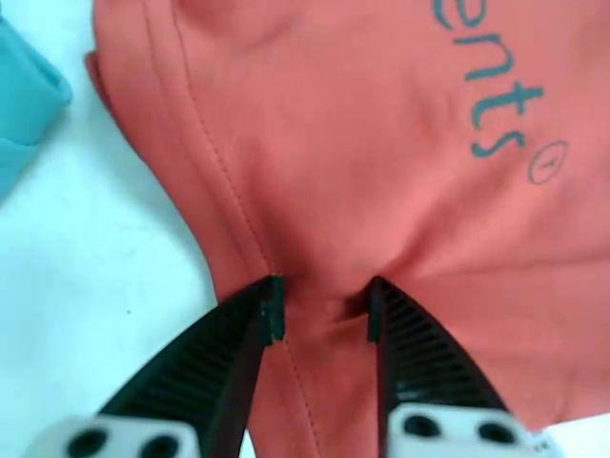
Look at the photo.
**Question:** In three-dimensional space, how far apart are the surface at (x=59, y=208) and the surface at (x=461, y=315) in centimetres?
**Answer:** 13.4 cm

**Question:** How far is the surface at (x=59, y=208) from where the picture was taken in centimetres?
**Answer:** 13.3 cm

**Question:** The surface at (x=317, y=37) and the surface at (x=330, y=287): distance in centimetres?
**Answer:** 7.6 cm

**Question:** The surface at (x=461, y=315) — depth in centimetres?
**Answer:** 14.7 cm

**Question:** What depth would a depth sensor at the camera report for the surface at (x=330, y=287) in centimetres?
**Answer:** 13.5 cm

